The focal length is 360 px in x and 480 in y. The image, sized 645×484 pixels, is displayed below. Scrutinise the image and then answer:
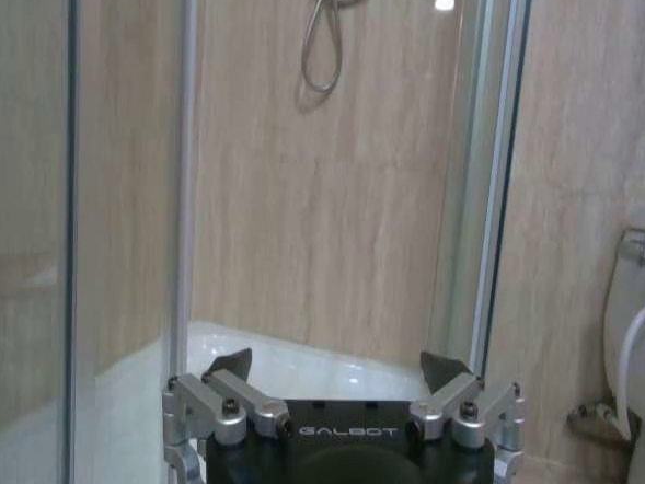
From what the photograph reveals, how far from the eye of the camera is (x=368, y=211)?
1.091 metres

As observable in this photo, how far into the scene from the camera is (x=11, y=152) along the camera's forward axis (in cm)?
37.2

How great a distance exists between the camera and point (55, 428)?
0.379 meters

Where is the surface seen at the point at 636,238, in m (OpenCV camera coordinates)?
(0.786, -0.007, 0.888)

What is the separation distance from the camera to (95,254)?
0.357m

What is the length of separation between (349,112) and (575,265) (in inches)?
28.41

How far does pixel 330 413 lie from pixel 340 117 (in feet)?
3.323

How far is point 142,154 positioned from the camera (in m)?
0.924

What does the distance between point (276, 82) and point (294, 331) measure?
0.595 meters

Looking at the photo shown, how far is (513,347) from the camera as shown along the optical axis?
1.041m

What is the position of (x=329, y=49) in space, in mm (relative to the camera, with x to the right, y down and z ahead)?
(23, -442, 1093)

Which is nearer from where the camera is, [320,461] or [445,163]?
[320,461]

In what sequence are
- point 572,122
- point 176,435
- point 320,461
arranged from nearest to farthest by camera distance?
1. point 320,461
2. point 176,435
3. point 572,122

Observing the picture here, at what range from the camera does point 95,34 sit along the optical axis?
0.342 m

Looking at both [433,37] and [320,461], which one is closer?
[320,461]

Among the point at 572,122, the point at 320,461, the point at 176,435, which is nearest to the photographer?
the point at 320,461

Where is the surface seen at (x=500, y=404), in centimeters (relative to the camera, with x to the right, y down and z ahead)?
(7.3, 5.0, 14.4)

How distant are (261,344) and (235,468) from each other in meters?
1.033

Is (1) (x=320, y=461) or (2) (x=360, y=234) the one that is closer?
(1) (x=320, y=461)

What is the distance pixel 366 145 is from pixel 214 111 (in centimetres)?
50.4

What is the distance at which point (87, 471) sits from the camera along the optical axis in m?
0.373

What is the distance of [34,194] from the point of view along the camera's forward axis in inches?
14.49

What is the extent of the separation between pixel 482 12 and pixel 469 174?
1.111 feet
